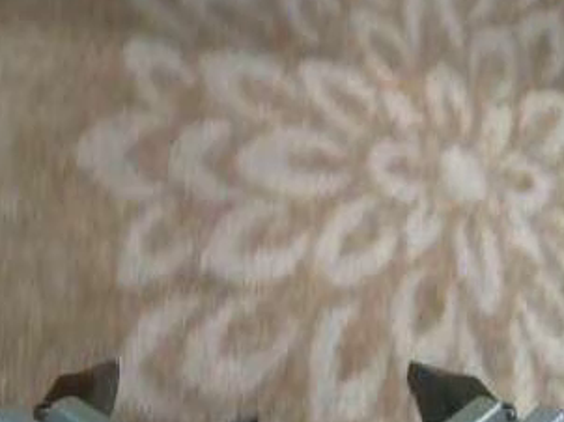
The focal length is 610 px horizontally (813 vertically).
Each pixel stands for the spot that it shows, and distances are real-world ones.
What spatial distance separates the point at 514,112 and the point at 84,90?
27.3 centimetres

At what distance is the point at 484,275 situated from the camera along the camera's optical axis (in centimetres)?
35.7

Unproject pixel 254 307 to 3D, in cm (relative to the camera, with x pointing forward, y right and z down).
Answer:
(31.3, -1.4, 3.7)

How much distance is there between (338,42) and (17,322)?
0.230m

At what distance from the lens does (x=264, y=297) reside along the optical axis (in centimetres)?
31.6

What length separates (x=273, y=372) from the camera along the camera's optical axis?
0.304 meters

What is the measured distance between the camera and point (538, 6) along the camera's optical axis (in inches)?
17.71

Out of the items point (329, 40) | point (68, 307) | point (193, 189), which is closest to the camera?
point (68, 307)

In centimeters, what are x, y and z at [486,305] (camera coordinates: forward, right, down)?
(35.0, 11.4, 3.9)

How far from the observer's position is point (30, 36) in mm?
331

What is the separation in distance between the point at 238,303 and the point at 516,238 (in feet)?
0.574

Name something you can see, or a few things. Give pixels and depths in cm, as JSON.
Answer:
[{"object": "pale carpet flower", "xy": [451, 191], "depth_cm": 37.1}]

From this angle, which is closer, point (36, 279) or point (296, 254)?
point (36, 279)

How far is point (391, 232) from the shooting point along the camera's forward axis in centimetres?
35.0

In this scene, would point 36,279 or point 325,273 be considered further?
point 325,273

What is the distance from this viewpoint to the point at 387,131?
1.229 ft

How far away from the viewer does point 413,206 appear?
36.1 centimetres

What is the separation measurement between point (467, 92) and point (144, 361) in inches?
9.68
